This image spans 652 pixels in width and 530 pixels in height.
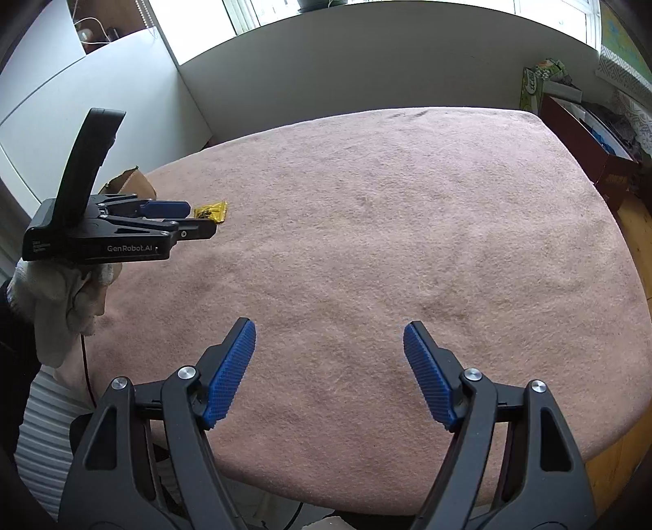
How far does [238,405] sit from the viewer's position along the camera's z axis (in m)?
0.133

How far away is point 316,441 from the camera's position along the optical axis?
11.2cm

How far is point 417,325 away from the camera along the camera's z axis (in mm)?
102

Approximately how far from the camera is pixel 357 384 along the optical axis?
0.127 m

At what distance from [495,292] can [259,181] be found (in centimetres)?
25.2

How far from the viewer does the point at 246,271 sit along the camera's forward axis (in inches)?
7.63

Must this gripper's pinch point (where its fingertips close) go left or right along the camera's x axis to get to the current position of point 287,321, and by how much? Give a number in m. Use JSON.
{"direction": "left", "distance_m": 0.027}

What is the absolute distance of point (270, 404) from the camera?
130mm

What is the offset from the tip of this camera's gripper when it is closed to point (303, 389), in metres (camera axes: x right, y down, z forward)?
(-0.015, 0.041, 0.003)

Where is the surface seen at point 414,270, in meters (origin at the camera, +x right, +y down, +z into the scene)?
(0.057, 0.009, 0.159)

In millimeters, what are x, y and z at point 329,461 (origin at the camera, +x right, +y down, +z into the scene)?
(1, 112, 104)

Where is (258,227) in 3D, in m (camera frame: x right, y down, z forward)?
(-0.063, -0.028, 0.224)

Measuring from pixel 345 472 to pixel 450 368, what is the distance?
0.087m

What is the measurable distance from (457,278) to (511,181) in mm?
128

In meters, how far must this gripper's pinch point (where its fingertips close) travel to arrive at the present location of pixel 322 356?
0.026

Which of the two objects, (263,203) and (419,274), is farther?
(263,203)

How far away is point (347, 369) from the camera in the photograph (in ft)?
0.438

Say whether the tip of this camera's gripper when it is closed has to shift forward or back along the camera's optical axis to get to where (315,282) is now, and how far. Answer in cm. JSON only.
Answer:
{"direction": "forward", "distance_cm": 4.4}

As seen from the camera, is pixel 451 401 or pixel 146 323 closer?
pixel 451 401

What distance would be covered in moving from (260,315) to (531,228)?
8.66 inches

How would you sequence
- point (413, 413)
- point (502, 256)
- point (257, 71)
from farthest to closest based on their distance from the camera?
point (257, 71) > point (502, 256) > point (413, 413)

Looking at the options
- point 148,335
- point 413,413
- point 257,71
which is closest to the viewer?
point 413,413

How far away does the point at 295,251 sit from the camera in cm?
19.3

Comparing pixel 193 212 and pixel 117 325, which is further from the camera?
pixel 193 212

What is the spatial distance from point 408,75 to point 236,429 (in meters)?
0.831

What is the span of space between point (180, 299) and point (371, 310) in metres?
0.164

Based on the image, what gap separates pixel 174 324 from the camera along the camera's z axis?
181 millimetres
